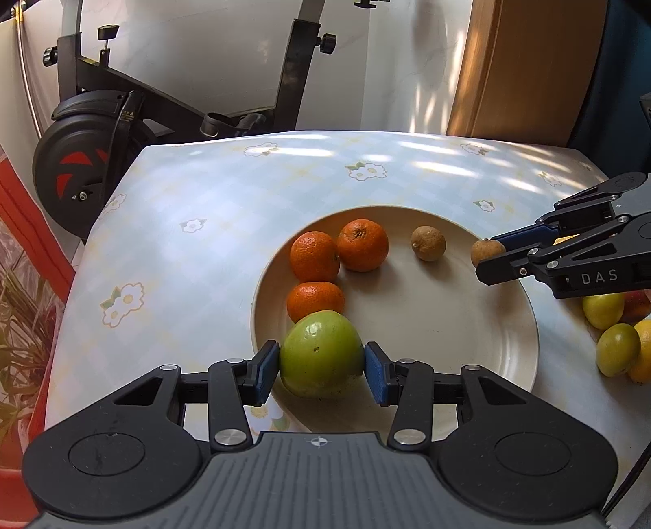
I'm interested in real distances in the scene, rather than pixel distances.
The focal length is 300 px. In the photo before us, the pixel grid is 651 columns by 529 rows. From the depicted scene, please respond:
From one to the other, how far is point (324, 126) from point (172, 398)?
1.111 m

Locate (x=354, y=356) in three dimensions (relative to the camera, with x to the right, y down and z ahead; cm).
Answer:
(1.4, 3.8, 13.5)

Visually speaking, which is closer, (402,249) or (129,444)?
(129,444)

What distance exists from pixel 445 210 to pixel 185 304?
0.856 feet

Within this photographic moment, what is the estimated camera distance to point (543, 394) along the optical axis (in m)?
0.170

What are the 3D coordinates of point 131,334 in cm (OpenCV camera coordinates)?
(-14.7, 4.7, 19.3)

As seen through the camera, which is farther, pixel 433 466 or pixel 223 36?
pixel 223 36

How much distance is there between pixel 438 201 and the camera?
11.83 inches

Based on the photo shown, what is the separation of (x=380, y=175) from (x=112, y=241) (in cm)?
30.2

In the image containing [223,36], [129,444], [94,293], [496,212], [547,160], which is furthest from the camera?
[223,36]

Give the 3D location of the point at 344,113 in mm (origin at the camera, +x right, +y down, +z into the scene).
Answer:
(74, -586, 994)

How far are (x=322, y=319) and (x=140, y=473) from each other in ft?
0.353

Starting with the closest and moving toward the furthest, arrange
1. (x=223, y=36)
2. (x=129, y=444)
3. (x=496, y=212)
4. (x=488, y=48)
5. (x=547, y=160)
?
(x=129, y=444), (x=496, y=212), (x=488, y=48), (x=547, y=160), (x=223, y=36)

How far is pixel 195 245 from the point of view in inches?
9.87

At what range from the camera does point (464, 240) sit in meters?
0.233

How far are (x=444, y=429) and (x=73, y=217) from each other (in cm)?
105.7

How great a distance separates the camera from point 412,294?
22.1cm

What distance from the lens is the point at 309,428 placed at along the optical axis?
132 millimetres

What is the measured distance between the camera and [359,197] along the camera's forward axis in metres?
0.297

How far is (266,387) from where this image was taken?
10.8 centimetres

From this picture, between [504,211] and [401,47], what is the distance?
0.600 meters

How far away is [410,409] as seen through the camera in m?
0.072
